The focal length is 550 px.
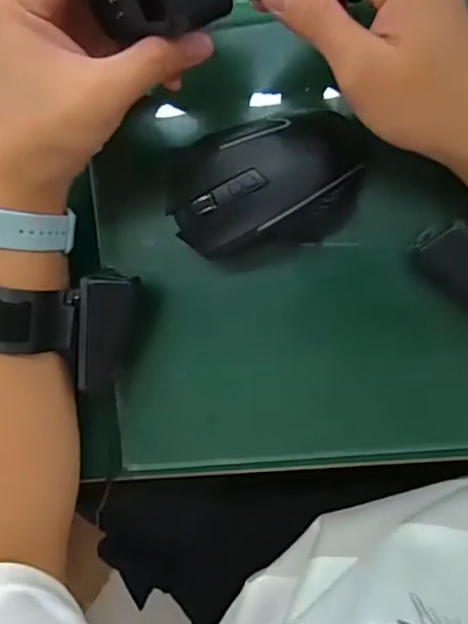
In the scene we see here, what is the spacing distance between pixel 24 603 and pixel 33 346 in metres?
0.13

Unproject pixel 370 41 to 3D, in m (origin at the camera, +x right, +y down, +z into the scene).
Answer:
(0.062, -0.123, 0.242)

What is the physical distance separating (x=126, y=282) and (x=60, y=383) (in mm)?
74

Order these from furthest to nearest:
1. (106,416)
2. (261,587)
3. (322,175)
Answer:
(261,587), (106,416), (322,175)

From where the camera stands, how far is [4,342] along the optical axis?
300 mm

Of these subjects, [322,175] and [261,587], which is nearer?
[322,175]

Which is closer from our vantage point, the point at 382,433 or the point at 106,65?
the point at 106,65

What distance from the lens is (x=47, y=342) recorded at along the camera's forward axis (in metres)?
0.32

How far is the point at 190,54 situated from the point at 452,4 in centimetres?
12.3

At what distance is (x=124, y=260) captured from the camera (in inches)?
14.44

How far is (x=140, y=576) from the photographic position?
0.51 metres

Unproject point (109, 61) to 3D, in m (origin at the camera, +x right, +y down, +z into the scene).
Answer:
(-0.058, -0.117, 0.256)

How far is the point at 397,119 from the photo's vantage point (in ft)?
0.84

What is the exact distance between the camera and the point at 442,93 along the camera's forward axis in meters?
0.24

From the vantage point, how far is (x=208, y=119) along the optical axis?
0.39 metres

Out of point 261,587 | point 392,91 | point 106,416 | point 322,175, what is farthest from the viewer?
point 261,587

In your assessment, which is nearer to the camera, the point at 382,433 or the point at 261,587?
the point at 382,433

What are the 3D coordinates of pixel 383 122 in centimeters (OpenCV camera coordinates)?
(7.2, -9.2, 25.8)

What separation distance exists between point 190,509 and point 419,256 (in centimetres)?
34.0

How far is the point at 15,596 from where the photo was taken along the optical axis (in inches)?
11.59

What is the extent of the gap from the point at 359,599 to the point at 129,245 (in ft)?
0.87

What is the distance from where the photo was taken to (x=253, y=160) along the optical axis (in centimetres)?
31.0

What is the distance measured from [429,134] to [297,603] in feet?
1.06
